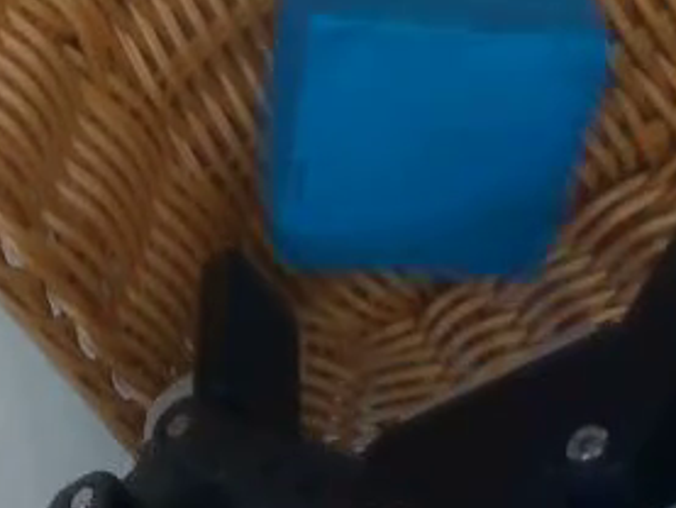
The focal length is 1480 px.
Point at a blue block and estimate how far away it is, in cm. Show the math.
Location: (445, 47)
Edge pixels: (271, 80), (596, 110)
Size in the image = sqrt((596 - 271)^2 + (110 - 80)^2) = 326 px
True size ≈ 5.6 cm
Distance from the camera = focal length * true size / size in the image = 1480 * 5.6 / 326 = 25.4 cm
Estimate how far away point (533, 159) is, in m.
0.26
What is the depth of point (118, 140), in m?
0.30
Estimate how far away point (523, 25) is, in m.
0.24
